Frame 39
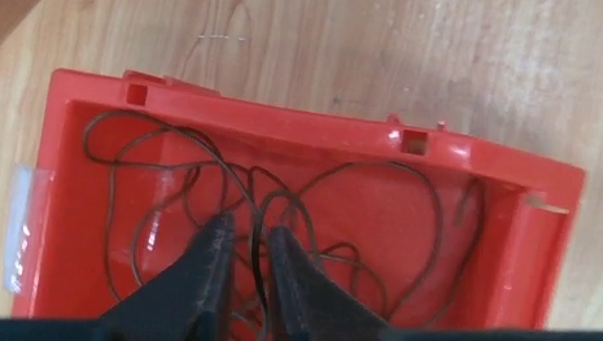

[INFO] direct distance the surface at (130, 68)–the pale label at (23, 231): 10.3 centimeters
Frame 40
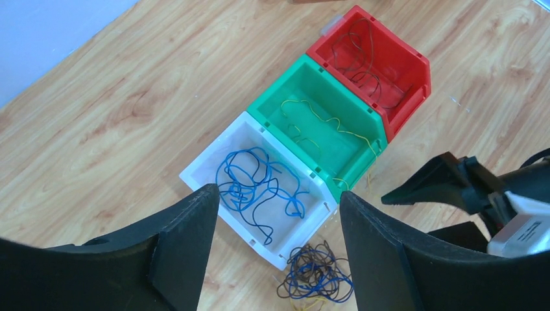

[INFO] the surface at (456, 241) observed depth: 27.7 centimeters
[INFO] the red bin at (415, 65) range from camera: 41.9 centimeters
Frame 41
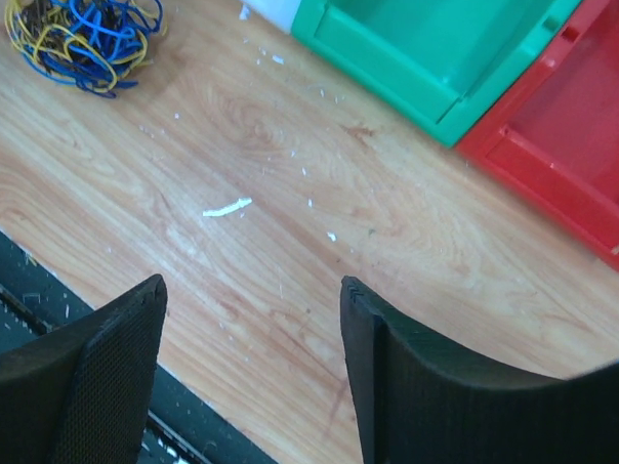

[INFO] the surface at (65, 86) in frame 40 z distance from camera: 44.4 centimeters
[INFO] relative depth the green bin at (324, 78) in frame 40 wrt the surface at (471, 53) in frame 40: -11.8 centimeters
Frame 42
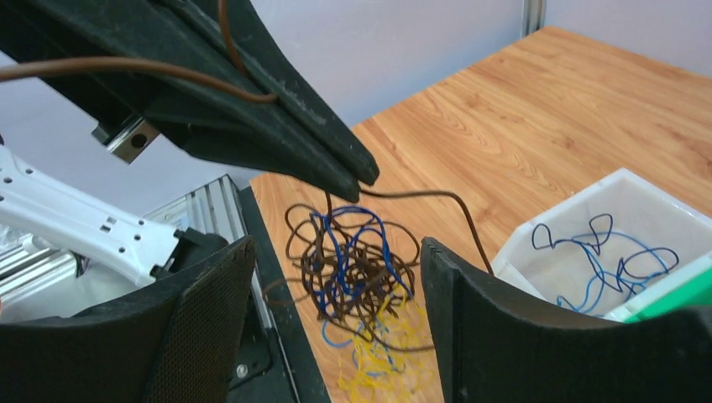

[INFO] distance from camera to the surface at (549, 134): 55.7 centimeters
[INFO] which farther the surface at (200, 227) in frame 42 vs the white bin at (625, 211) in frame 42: the surface at (200, 227) in frame 42
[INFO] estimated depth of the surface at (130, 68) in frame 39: 26.3 centimeters
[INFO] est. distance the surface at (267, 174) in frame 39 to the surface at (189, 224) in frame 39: 4.5 centimeters
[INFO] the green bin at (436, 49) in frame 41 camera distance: 29.7 centimeters
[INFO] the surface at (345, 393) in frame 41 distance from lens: 28.5 centimeters
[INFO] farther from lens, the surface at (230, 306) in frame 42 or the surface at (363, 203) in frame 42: the surface at (363, 203) in frame 42
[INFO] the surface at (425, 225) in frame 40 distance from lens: 43.2 centimeters
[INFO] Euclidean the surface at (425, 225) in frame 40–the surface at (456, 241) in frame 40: 16.5 centimeters
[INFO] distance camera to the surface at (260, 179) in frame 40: 42.7 centimeters
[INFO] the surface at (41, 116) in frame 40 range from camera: 43.1 centimeters
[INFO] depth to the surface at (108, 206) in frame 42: 37.4 centimeters
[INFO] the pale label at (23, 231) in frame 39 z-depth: 19.0 centimeters
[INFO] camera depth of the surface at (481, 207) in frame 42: 50.3 centimeters
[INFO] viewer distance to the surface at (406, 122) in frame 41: 29.6 centimeters
